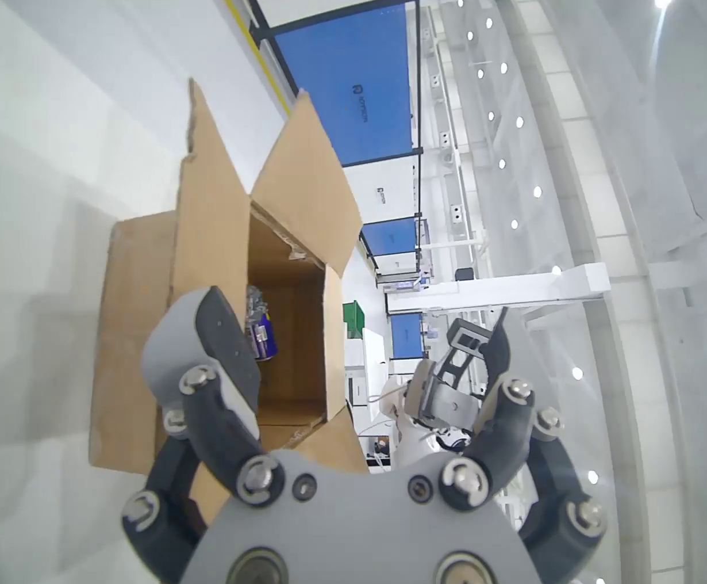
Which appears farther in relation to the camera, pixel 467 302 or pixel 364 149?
pixel 467 302

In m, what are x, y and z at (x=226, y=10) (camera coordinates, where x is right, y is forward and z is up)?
(-0.769, 1.549, 1.680)

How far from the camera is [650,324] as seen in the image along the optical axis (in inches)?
140.24

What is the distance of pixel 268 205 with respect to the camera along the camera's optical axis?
0.27 metres

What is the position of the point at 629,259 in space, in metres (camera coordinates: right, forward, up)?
(4.103, 3.757, 0.490)

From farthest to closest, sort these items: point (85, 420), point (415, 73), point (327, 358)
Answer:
1. point (415, 73)
2. point (327, 358)
3. point (85, 420)

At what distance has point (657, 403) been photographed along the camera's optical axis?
3344mm

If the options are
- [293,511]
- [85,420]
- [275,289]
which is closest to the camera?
[293,511]

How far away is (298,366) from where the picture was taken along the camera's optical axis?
20.18 inches

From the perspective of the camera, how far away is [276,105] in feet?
7.10

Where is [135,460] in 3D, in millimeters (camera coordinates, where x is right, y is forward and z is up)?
(-181, 218, -139)

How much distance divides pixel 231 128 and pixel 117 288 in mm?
1628

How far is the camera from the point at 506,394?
0.08 m

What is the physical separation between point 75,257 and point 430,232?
6.07m

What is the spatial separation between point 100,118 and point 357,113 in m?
2.64

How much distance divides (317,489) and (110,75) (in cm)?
136.4

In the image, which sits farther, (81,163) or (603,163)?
(603,163)

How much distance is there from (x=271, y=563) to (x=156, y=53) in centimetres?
160.5

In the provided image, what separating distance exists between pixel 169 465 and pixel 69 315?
261 mm

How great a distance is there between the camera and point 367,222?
167.75 inches

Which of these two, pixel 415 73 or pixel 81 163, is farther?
pixel 415 73

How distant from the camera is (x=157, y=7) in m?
1.03

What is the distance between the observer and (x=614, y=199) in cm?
386.3
